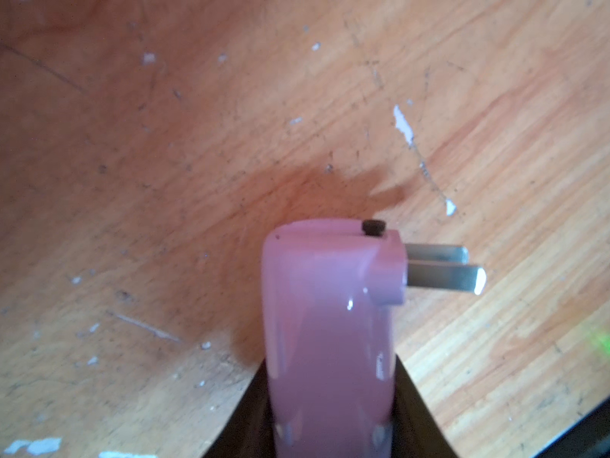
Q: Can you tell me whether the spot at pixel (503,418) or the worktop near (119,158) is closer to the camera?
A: That's the worktop near (119,158).
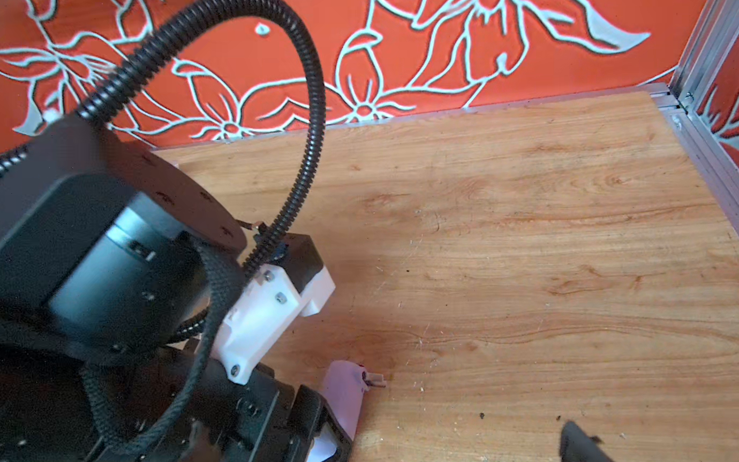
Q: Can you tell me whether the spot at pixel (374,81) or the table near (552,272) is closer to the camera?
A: That's the table near (552,272).
